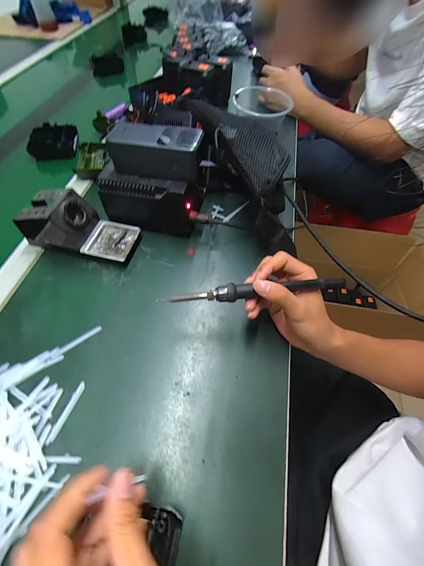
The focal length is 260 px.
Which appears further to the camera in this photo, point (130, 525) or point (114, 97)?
point (114, 97)

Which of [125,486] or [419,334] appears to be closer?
[125,486]

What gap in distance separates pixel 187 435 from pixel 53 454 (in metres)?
0.138

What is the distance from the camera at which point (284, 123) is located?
0.677 m

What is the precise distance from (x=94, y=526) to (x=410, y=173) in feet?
3.240

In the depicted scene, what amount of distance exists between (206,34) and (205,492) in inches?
41.02

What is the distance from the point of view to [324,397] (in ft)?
1.405

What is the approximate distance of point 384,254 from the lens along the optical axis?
0.993 m

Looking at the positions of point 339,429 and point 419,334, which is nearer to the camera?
point 339,429

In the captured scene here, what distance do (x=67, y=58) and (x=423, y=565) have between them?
5.412 feet

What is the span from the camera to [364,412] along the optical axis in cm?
41.7

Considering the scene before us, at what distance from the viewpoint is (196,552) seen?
0.233 m

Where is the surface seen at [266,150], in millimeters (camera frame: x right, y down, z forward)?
(78, -191, 373)

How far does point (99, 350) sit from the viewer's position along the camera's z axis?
1.087 ft

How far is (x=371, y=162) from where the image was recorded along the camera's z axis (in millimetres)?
685

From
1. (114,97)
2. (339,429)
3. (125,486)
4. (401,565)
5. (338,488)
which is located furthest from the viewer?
(114,97)

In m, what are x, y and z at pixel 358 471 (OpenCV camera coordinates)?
(0.193, 0.248, 0.341)

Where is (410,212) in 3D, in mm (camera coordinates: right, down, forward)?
(673, -237, 876)

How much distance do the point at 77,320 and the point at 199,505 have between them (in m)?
0.256

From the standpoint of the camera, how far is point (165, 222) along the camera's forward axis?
0.427m

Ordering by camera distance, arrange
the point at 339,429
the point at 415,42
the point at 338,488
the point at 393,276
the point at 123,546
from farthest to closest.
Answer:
the point at 393,276
the point at 415,42
the point at 339,429
the point at 338,488
the point at 123,546

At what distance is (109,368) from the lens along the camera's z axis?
318 mm

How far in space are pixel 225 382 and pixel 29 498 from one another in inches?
8.50
